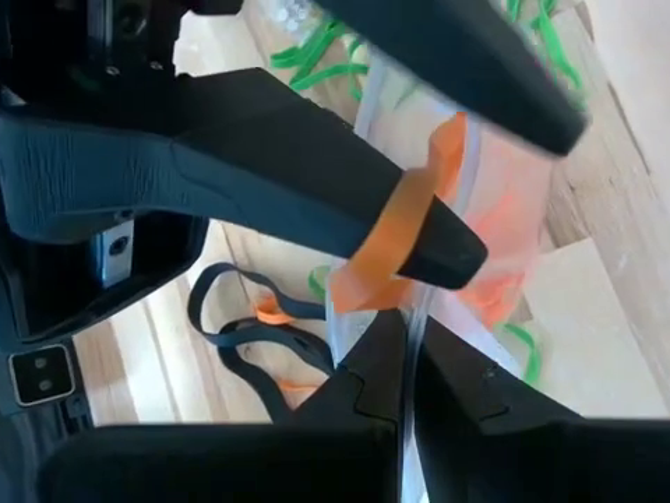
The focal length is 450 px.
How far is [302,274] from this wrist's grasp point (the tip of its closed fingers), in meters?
0.202

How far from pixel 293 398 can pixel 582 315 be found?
188 millimetres

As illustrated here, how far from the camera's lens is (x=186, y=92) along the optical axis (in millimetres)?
93

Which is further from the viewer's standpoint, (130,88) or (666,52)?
(666,52)

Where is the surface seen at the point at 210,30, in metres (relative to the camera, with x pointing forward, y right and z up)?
(0.345, -0.093, 0.166)

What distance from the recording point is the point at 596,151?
231 millimetres

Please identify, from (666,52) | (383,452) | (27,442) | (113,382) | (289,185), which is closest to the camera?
(383,452)

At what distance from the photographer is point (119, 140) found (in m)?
0.078

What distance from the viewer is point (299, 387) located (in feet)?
1.005

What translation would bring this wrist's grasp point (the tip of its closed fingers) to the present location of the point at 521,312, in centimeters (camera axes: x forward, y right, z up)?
(13.9, 8.7, -1.6)

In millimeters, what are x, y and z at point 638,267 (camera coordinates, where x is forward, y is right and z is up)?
(222, 156, -8)

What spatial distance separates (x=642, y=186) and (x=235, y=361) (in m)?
0.271

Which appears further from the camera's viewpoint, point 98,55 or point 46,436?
point 46,436

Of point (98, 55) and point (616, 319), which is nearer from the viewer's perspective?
point (98, 55)

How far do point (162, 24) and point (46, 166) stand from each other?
39 mm

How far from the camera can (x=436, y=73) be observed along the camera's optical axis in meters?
0.055

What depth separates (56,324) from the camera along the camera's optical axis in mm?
118

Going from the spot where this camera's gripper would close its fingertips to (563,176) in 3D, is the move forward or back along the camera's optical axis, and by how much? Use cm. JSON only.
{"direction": "forward", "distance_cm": 13.0}

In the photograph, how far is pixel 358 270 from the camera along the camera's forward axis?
74 millimetres

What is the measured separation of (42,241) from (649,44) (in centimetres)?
27.5

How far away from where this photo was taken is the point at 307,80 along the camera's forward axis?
12.03 inches

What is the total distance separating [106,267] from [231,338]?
20.0 centimetres

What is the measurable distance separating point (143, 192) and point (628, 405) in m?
0.250

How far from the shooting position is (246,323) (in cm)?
31.6

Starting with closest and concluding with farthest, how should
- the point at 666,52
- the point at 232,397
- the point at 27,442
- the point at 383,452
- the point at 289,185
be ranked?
the point at 383,452 → the point at 289,185 → the point at 666,52 → the point at 232,397 → the point at 27,442

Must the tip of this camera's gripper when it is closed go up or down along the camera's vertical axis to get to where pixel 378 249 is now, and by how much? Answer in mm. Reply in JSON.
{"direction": "up", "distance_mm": 19}

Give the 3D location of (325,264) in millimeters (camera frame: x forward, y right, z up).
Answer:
(297, -5, -9)
